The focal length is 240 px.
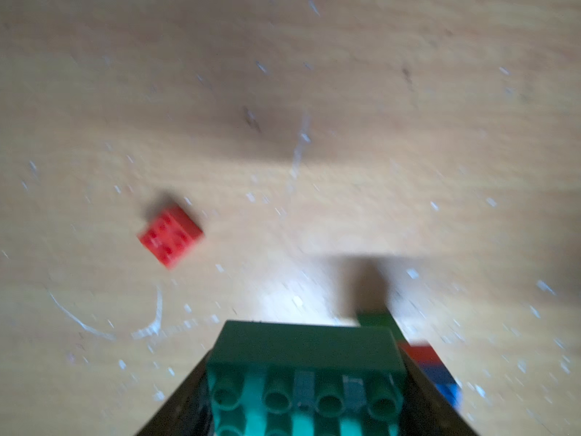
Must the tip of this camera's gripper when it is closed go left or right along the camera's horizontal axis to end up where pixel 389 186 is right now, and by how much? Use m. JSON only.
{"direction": "right", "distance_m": 0.076}

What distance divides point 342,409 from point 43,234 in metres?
0.26

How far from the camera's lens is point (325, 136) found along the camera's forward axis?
18.4 cm

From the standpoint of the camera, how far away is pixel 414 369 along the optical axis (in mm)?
77

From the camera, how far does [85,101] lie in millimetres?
181

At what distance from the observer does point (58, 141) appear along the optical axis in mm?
188

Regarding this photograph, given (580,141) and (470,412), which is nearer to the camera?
(580,141)

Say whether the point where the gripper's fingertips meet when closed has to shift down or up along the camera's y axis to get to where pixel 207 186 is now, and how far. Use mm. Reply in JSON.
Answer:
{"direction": "up", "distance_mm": 74}

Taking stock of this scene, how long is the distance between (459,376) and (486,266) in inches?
4.32

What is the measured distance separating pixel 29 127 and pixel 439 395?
0.936 feet

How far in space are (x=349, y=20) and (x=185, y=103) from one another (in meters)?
0.13

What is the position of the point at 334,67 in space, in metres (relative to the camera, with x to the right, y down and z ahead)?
(0.032, -0.100, 0.173)

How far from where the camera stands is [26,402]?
24.7 cm

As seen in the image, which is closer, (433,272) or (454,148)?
(454,148)

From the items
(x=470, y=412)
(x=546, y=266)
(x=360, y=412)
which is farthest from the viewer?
(x=470, y=412)

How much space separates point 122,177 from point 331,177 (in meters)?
0.16

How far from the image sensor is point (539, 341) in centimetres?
22.3

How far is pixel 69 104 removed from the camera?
0.596 feet

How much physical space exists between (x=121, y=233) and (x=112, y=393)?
0.522 feet

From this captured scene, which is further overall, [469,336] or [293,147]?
[469,336]

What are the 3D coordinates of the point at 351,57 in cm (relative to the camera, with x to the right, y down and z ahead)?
(4.3, -10.6, 17.1)

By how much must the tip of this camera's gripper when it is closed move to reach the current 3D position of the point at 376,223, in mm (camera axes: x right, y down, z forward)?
(69, -46, 104)

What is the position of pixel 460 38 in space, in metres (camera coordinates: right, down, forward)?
(0.119, -0.117, 0.167)

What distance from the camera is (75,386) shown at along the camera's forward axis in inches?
9.53

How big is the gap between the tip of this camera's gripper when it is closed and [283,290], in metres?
0.12

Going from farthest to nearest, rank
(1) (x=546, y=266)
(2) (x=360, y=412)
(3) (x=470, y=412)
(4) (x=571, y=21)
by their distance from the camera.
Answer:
(3) (x=470, y=412)
(1) (x=546, y=266)
(4) (x=571, y=21)
(2) (x=360, y=412)

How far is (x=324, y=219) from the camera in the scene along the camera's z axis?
19.9 centimetres
